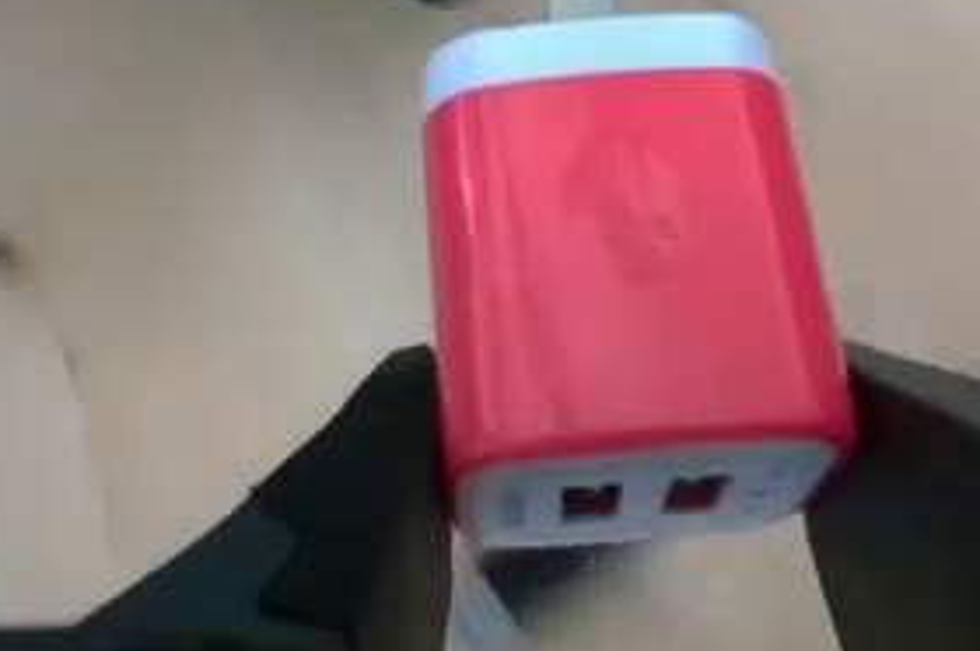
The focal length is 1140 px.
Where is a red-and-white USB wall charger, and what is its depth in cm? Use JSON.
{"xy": [649, 414], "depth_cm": 8.2}
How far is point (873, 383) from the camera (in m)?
0.090
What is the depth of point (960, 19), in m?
0.211
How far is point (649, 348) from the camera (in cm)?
8.4
